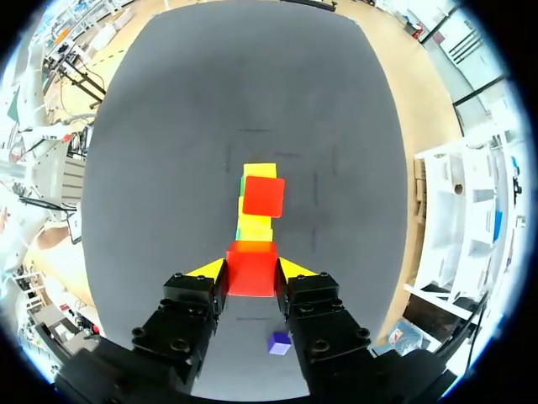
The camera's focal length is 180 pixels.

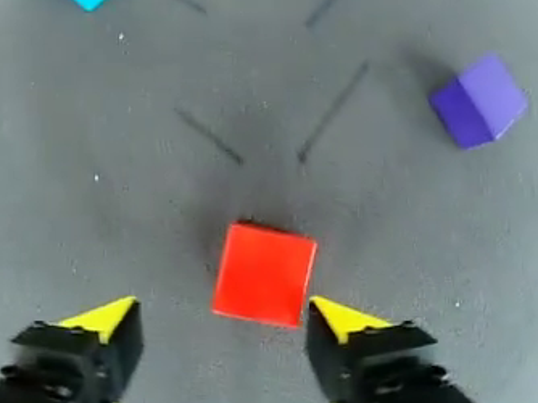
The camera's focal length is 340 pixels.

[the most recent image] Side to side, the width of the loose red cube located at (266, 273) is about 29 mm.
